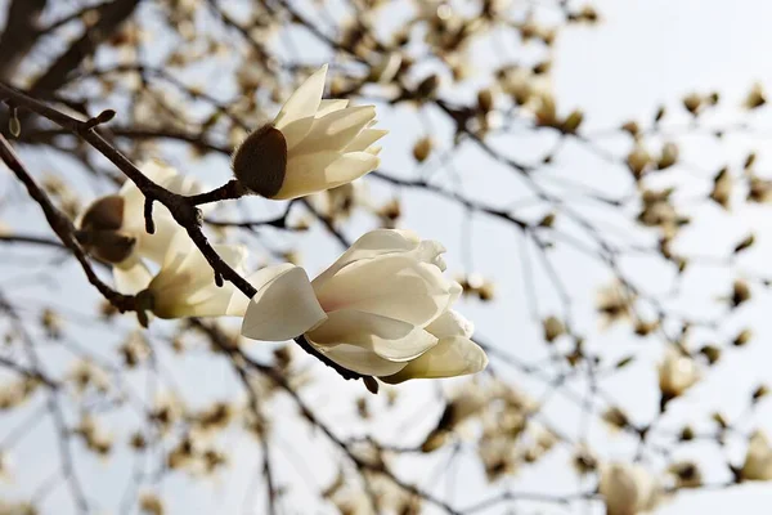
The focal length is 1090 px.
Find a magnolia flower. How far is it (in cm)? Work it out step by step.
Location: (371, 309)
Edges: (257, 294), (471, 325)
Apparent size = sqrt((471 - 257)**2 + (325 - 294)**2) = 216 px
Physical size ~ 7.6 cm
Distance from the camera = focal length * physical size / apparent size = 1090 * 7.6 / 216 = 38.4 cm
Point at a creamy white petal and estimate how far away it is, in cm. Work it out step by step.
Location: (389, 289)
Edges: (315, 287), (450, 292)
Apparent size = sqrt((450 - 315)**2 + (292 - 287)**2) = 135 px
Physical size ~ 4.8 cm
Distance from the camera = focal length * physical size / apparent size = 1090 * 4.8 / 135 = 38.8 cm
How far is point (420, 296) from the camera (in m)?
0.38
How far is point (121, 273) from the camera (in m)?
0.50
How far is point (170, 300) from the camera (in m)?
0.46
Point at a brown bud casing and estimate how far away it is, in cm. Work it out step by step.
Location: (261, 161)
Edges: (256, 193), (266, 124)
Apparent size = sqrt((266 - 256)**2 + (193 - 124)**2) = 70 px
Physical size ~ 2.5 cm
Distance from the camera = focal length * physical size / apparent size = 1090 * 2.5 / 70 = 38.9 cm
